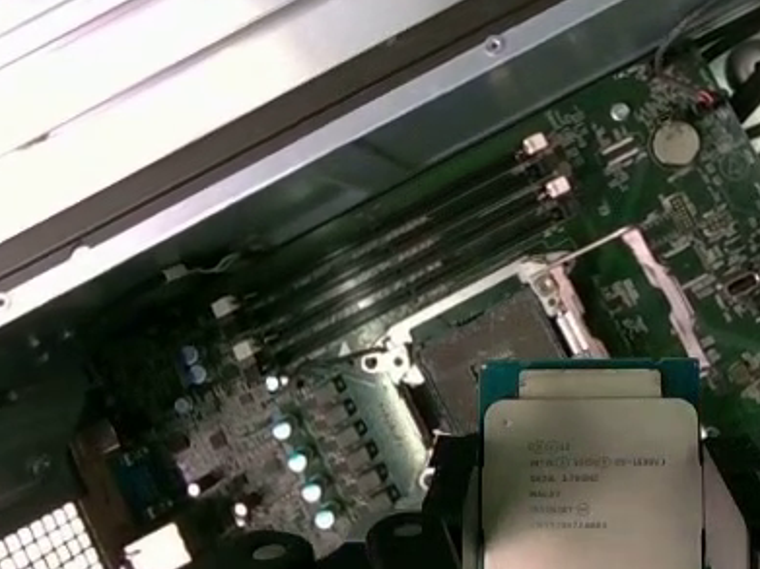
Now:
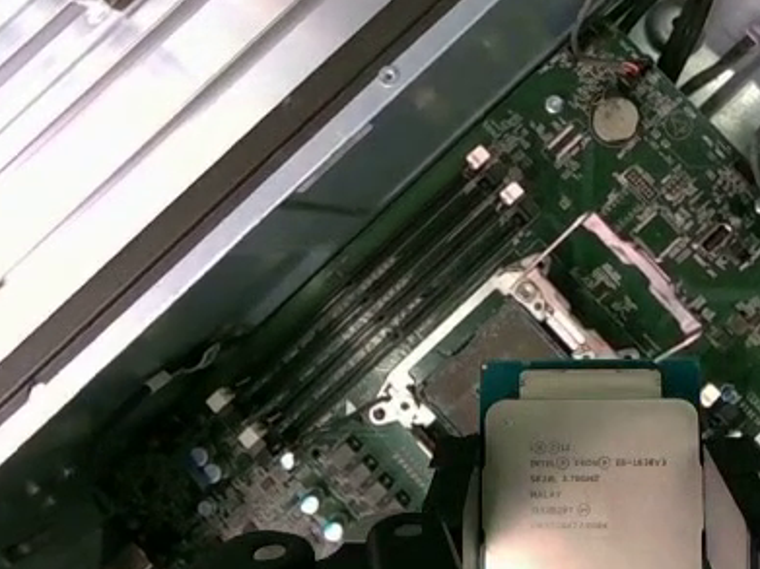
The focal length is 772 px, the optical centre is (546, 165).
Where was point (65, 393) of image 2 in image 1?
[105, 262]
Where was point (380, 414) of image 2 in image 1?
[371, 363]
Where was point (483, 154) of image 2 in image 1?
[540, 141]
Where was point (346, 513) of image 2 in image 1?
[313, 448]
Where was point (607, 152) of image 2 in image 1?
[659, 173]
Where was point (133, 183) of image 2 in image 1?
[194, 76]
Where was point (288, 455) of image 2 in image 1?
[274, 378]
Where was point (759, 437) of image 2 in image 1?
hidden
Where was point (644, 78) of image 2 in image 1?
[714, 111]
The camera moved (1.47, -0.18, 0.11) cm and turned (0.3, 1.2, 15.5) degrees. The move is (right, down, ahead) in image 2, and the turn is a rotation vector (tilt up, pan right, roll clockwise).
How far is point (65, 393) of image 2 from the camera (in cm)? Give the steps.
Same point in image 1: (105, 262)
Lens distortion: small
Without the rotation = (105, 262) rotated by (-0.3, -1.2, -15.5) degrees = (126, 385)
Shift in x = 126 - 65 = 61 px
Pixels from centre = 126 - 546 = -420 px
Depth = (focal length * move right - pixels from centre * move ahead) / shift = (772 * 1.47 - (-420) * 0.11) / 61 = (1134.84 - (-46.2)) / 61 = 1181.04 / 61 = 19.4 cm
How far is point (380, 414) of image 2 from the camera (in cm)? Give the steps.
Same point in image 1: (371, 363)
Lens distortion: small
Without the rotation = (371, 363) rotated by (-0.3, -1.2, -15.5) degrees = (414, 410)
Shift in x = 414 - 380 = 34 px
Pixels from centre = 414 - 546 = -132 px
Depth = (focal length * move right - pixels from centre * move ahead) / shift = (772 * 1.47 - (-132) * 0.11) / 34 = (1134.84 - (-14.52)) / 34 = 1149.36 / 34 = 33.8 cm
